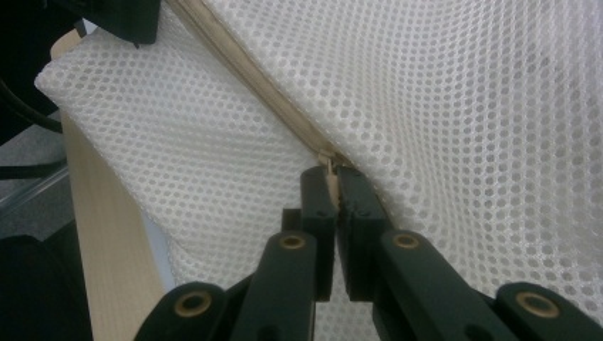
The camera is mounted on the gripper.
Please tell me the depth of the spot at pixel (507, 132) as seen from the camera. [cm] Approximately 11.4 cm.
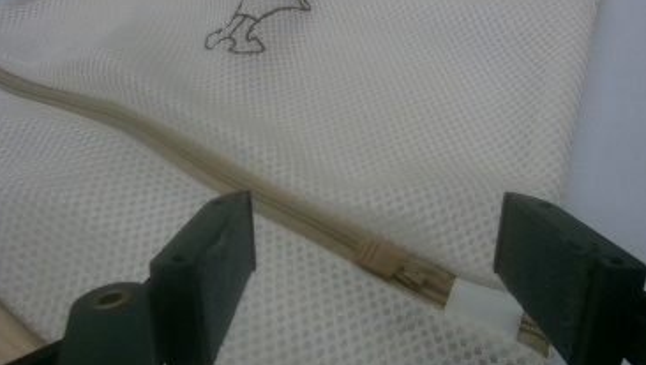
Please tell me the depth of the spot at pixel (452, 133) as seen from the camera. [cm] Approximately 20.3 cm.
